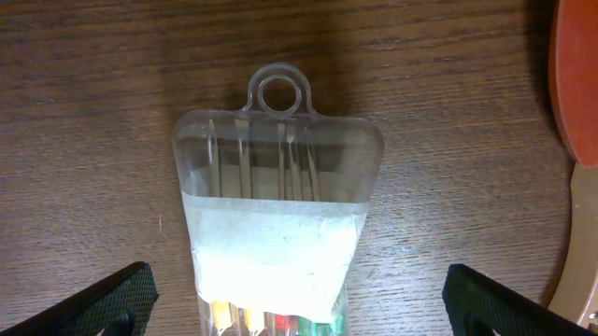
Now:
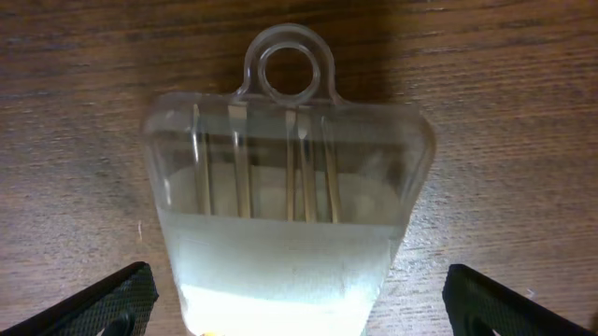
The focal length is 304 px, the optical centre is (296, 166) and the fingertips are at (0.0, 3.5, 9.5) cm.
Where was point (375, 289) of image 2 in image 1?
[346, 254]
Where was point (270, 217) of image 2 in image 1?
[267, 198]
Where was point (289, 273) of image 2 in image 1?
[281, 240]
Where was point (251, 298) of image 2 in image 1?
[252, 261]
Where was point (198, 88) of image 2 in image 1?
[212, 107]
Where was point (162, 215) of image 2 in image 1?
[186, 200]
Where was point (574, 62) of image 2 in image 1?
[492, 85]
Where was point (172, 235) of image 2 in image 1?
[193, 215]
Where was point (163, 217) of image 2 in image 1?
[187, 202]
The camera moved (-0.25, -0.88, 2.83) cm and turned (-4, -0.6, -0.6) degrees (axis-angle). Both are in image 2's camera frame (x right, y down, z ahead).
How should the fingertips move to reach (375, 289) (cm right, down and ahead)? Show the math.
Same point in image 1: (346, 254)
Lens distortion: small
Corrected for the turn = (346, 254) rotated by (4, 0.6, 0.6) degrees = (348, 232)
Parallax in y = 232 - 289 = -57 px
Pixels from centre = 232 - 166 = 66 px
Depth = (focal length * move down - pixels from centre * move ahead) / parallax = (304 * (-0.88) - 66 * 2.83) / (-57) = (-267.52 - 186.78) / (-57) = -454.3 / (-57) = 8.0 cm
Right of the camera = (x - centre x) * depth / focal length = (375 - 296) * 8.0 / 304 = 2.1 cm
Down from the camera = (y - centre y) * depth / focal length = (289 - 166) * 8.0 / 304 = 3.2 cm
Offset = (right, down, depth) - fingertips = (2.1, 3.2, 8.0) - (0.0, 3.5, 9.5) = (2.1, -0.3, -1.5) cm
Would closing now pinch that exact spot? maybe
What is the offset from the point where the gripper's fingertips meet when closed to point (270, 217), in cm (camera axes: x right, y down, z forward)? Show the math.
Same point in image 1: (267, 198)
Lens distortion: small
Corrected for the turn = (267, 198) rotated by (4, 0.6, 0.6) degrees = (270, 176)
Parallax in y = 176 - 217 = -41 px
Pixels from centre = 176 - 166 = 10 px
Depth = (focal length * move down - pixels from centre * move ahead) / parallax = (304 * (-0.88) - 10 * 2.83) / (-41) = (-267.52 - 28.3) / (-41) = -295.82 / (-41) = 7.2 cm
Right of the camera = (x - centre x) * depth / focal length = (270 - 296) * 7.2 / 304 = -0.6 cm
Down from the camera = (y - centre y) * depth / focal length = (217 - 166) * 7.2 / 304 = 1.2 cm
Offset = (right, down, depth) - fingertips = (-0.6, 1.2, 7.2) - (0.0, 3.5, 9.5) = (-0.6, -2.3, -2.3) cm
Would closing now pinch that exact spot? no
